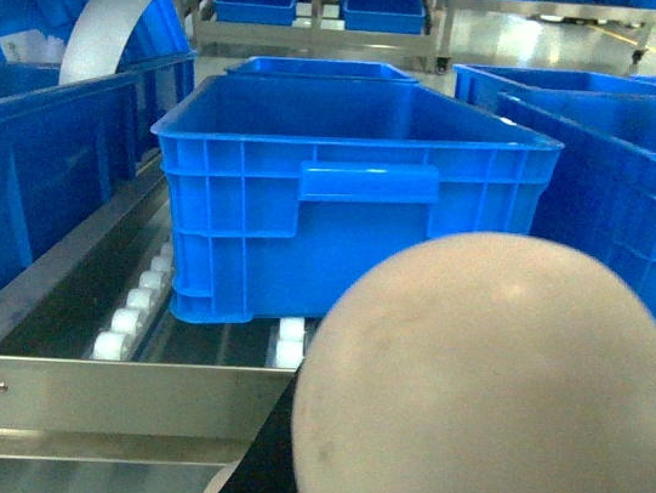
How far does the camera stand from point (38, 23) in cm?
75.1

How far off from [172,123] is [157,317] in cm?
18.2

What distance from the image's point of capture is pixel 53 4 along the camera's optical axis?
747mm

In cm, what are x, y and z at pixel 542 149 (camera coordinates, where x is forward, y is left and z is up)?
(38.7, -17.0, 7.6)

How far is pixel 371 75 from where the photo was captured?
100.6 cm

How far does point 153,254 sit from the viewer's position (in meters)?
0.589

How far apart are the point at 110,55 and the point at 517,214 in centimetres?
59.2

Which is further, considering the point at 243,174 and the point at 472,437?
the point at 243,174

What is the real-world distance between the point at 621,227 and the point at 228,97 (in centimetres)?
54.4

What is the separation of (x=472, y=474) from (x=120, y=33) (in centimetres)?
78.2

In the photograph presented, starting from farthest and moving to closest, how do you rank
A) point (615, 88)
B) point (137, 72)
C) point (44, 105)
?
point (615, 88), point (137, 72), point (44, 105)

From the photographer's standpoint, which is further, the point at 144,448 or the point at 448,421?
the point at 144,448

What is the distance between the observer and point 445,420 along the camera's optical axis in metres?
0.066

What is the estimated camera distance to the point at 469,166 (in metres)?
0.388

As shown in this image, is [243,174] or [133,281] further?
[133,281]

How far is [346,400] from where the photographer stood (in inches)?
2.97

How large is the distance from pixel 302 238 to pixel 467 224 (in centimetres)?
13.8

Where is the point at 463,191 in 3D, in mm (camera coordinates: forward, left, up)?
(398, -110, 45)

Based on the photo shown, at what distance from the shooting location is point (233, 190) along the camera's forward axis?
14.65 inches

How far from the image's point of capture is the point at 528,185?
40.4cm

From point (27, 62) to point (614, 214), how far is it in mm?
799

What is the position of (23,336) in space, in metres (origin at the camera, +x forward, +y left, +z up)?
(0.386, 0.242, -0.072)

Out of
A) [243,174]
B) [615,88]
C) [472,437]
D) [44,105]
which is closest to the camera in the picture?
[472,437]
